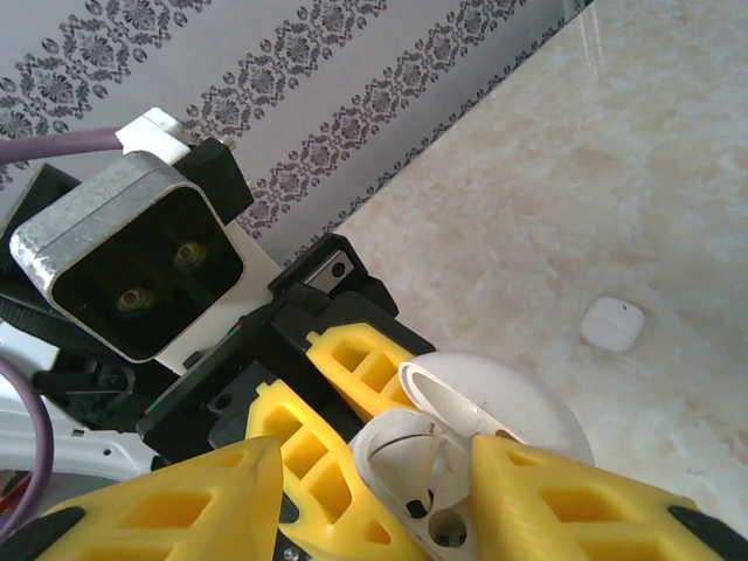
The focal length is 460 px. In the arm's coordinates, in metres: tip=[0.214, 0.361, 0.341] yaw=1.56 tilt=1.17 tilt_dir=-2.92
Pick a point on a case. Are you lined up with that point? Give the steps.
Case: pixel (514, 403)
Where the gripper would land if lowered vertically: (391, 467)
Gap right in the image ≈ 0.029 m
Gap up in the image ≈ 0.007 m
Image right, in the arm's axes = (cos(yaw), sin(yaw)) = (cos(1.56), sin(1.56)) = (0.011, 1.000)
Image up, in the arm's axes = (-sin(yaw), cos(yaw)) = (-1.000, 0.011)
Move = gap right · image right + gap up · image up = 0.029 · (0.011, 1.000) + 0.007 · (-1.000, 0.011) = (-0.007, 0.029) m
New position = tip + move = (0.214, 0.361) + (-0.007, 0.029) = (0.207, 0.390) m
Length of the move = √((-0.007)² + 0.029²) = 0.030 m
Lined up (within 0.02 m)? 0.030 ≥ 0.02, so no
